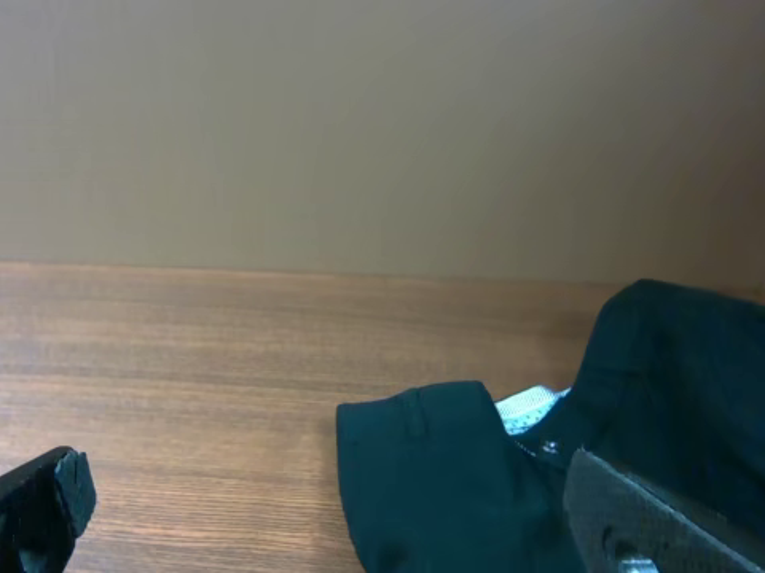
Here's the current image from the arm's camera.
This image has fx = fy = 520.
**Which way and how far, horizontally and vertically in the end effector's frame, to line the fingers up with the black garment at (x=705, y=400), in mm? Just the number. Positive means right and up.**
(225, -121)

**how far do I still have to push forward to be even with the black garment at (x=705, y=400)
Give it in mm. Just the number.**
182

